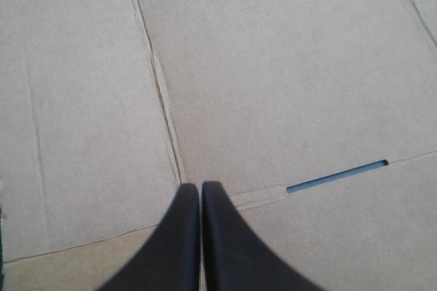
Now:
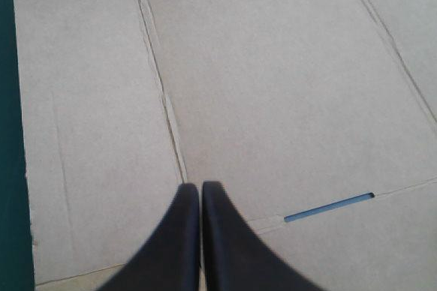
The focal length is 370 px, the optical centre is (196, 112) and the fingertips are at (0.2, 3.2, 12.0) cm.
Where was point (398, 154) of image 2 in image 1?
[415, 117]
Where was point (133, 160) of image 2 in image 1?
[118, 126]
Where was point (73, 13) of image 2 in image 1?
out of view
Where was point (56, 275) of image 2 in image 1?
[27, 252]
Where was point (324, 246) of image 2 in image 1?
[332, 219]
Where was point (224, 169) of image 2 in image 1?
[220, 136]
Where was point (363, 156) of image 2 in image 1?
[375, 120]
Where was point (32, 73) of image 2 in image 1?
[3, 30]
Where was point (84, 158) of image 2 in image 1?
[61, 123]
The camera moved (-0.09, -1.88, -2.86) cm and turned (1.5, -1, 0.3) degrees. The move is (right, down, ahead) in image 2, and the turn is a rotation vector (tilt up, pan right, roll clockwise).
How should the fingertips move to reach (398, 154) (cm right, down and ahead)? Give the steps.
Same point in image 1: (415, 117)
Lens distortion: small
With the camera's turn undone = (415, 117) rotated by (-1.5, 1, -0.3) degrees = (424, 126)
Parallax in y = 126 - 154 = -28 px
Pixels from centre = 126 - 112 = 14 px
Depth = (focal length * move down - pixels from centre * move ahead) / parallax = (370 * (-1.88) - 14 * (-2.86)) / (-28) = (-695.6 - (-40.04)) / (-28) = -655.56 / (-28) = 23.4 cm
Right of the camera: about 12.6 cm
Down from the camera: about 2.6 cm
Offset = (right, down, depth) - fingertips = (12.6, 2.6, 23.4) - (0.2, 3.2, 12.0) = (12.4, -0.6, 11.4) cm
Between the fingers? no
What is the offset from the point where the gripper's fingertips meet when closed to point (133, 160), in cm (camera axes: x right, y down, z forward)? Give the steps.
Same point in image 1: (118, 126)
Lens distortion: small
With the camera's turn undone = (118, 126) rotated by (-1.5, 1, -0.3) degrees = (125, 136)
Parallax in y = 136 - 160 = -24 px
Pixels from centre = 136 - 112 = 24 px
Depth = (focal length * move down - pixels from centre * move ahead) / parallax = (370 * (-1.88) - 24 * (-2.86)) / (-24) = (-695.6 - (-68.64)) / (-24) = -626.96 / (-24) = 26.1 cm
Right of the camera = (x - centre x) * depth / focal length = (133 - 196) * 26.1 / 370 = -4.4 cm
Down from the camera = (y - centre y) * depth / focal length = (160 - 112) * 26.1 / 370 = 3.4 cm
Offset = (right, down, depth) - fingertips = (-4.4, 3.4, 26.1) - (0.2, 3.2, 12.0) = (-4.6, 0.2, 14.1) cm
Between the fingers? no
